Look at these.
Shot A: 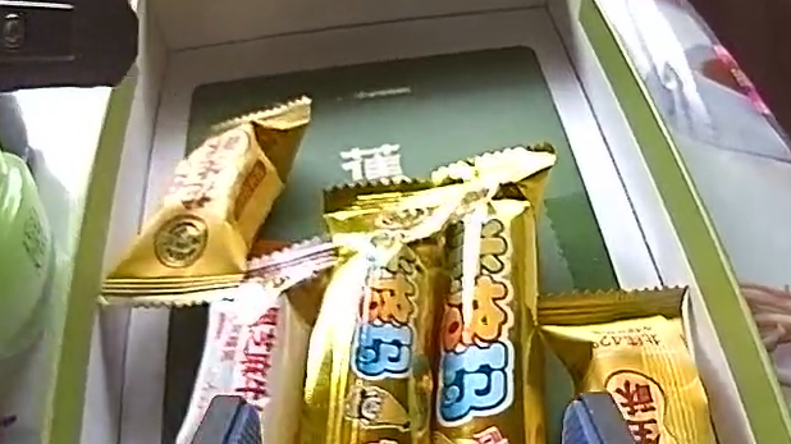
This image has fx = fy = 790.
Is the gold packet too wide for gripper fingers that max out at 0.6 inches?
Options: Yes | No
Yes

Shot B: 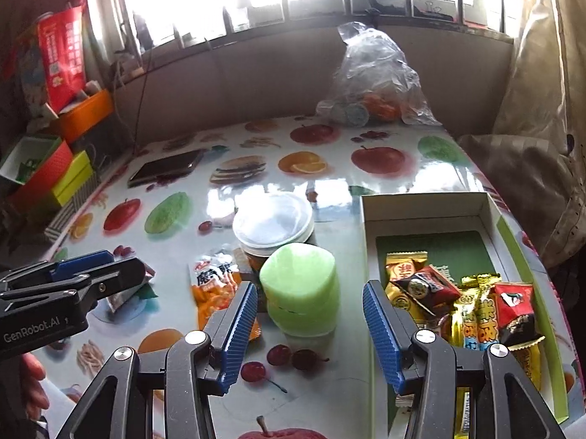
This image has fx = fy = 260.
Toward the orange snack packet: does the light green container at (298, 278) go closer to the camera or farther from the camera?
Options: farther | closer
farther

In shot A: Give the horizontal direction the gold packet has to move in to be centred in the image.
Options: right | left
right

